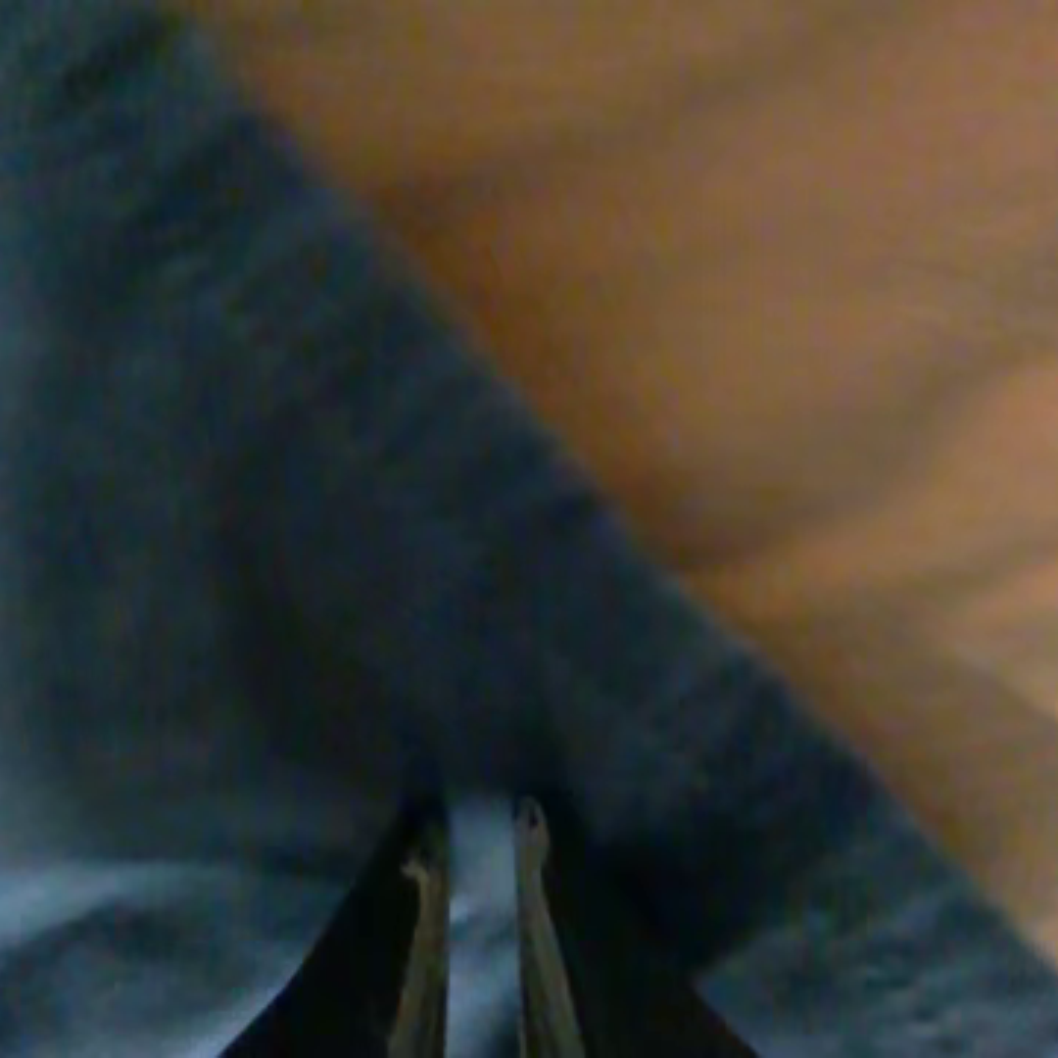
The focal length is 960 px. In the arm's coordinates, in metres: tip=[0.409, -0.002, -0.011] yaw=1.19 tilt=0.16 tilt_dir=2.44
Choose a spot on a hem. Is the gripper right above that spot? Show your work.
Hem: at (536, 562)
Going straight down, the gripper lands at: (480, 875)
Error right in the picture ~ 0.005 m
Error up in the picture ~ 0.032 m
Picture right, in the arm's axes = (cos(yaw), sin(yaw)) = (cos(1.19), sin(1.19)) = (0.372, 0.928)
Picture up, in the arm's axes = (-sin(yaw), cos(yaw)) = (-0.928, 0.372)
Move = error right * picture right + error up * picture up = 0.005 * (0.372, 0.928) + 0.032 * (-0.928, 0.372) = (-0.028, 0.017) m
New position = tip + move = (0.409, -0.002) + (-0.028, 0.017) = (0.381, 0.015) m
Distance to move = sqrt((-0.028)**2 + 0.017**2) = 0.033 m
Lined up (within 0.02 m)? 0.033 >= 0.02, so no
